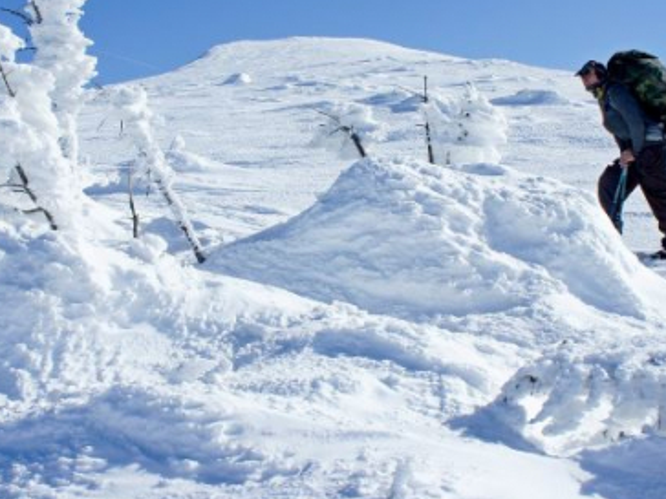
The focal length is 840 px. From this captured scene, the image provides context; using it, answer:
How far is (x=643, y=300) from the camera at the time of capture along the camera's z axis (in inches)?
203

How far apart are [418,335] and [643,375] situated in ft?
3.51

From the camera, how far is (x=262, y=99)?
105 feet

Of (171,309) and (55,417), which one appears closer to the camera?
(55,417)

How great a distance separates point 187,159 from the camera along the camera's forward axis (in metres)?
16.5

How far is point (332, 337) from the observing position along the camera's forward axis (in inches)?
152

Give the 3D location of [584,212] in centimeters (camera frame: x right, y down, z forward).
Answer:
(168, -24, 565)

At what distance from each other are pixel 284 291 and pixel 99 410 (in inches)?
72.8

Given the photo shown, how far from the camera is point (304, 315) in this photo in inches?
163

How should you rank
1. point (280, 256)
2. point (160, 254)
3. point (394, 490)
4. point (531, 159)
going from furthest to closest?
point (531, 159)
point (280, 256)
point (160, 254)
point (394, 490)

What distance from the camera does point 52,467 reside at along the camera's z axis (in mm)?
2536

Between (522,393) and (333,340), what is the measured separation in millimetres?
949

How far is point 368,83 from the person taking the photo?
3479 cm

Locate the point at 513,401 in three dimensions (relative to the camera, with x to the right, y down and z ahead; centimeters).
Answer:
(68, 58, 321)

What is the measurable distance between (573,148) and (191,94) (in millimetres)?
21520

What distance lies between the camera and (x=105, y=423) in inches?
109

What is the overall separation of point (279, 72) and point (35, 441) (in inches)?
1609

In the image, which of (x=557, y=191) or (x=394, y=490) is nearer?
(x=394, y=490)

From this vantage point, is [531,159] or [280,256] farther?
[531,159]

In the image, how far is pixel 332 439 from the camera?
8.90ft

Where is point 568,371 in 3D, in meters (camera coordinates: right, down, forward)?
(0.90, 0.47, 3.24)

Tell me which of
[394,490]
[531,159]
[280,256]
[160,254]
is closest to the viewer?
[394,490]

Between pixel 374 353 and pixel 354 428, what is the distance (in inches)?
38.1
